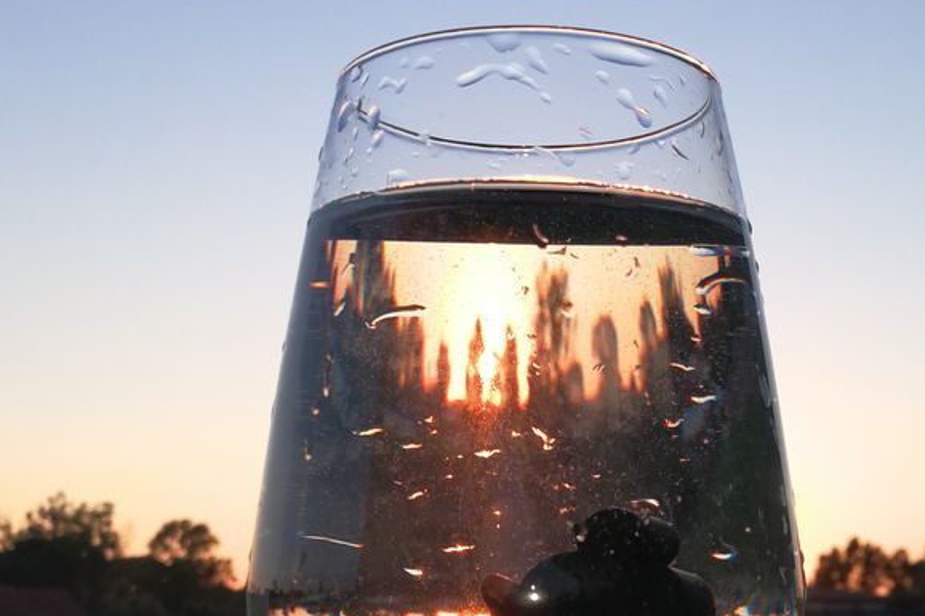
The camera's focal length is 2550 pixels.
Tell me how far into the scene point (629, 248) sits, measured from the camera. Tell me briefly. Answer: It's roughly 37.5 cm from the lens.
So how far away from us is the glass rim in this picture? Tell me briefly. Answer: Its depth is about 38.6 cm.
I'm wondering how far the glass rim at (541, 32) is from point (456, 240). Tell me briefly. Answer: 3.9 cm or so.
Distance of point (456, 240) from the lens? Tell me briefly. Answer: I'd estimate 37.1 cm.
